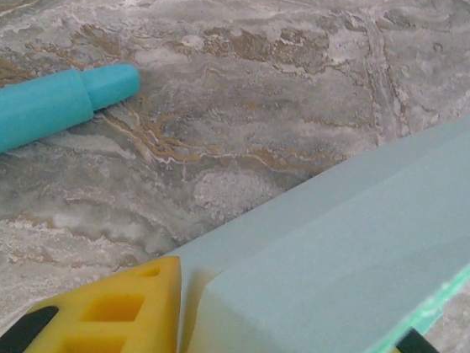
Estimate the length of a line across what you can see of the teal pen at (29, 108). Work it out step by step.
Actual size ≈ 3.1 cm
Opposite edges: (20, 84), (40, 137)
Size in pixels = √((40 − 20)² + (137 − 84)²) = 57 px
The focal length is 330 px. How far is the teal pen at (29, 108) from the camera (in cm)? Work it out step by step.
Depth = focal length × actual size / size in pixels = 330 × 3.1 / 57 = 17.9 cm
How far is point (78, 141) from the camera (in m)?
0.209
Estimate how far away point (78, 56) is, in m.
0.224
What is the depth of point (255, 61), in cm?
26.6
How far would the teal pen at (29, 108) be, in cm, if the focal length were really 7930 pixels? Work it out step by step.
Depth = focal length × actual size / size in pixels = 7930 × 3.1 / 57 = 431.3 cm
